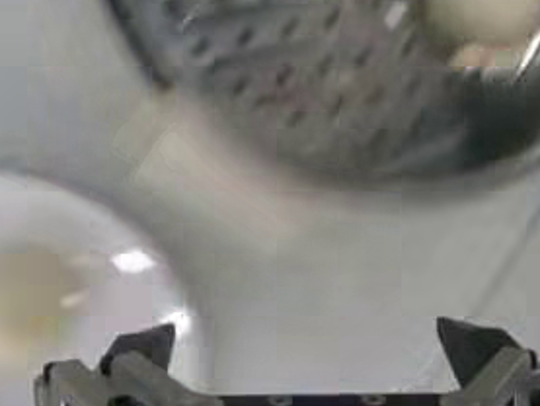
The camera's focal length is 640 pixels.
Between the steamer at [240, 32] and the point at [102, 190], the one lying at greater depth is the point at [102, 190].
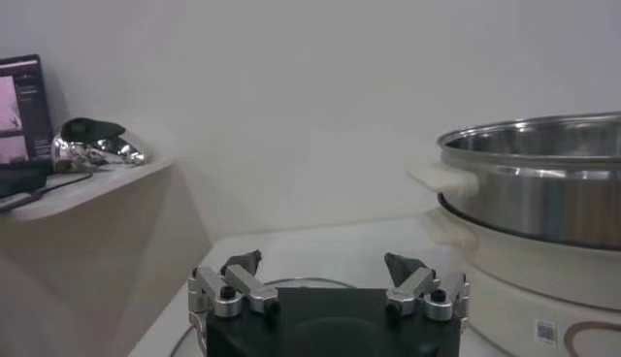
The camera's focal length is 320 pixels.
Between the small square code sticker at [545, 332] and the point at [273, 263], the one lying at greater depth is the point at [273, 263].
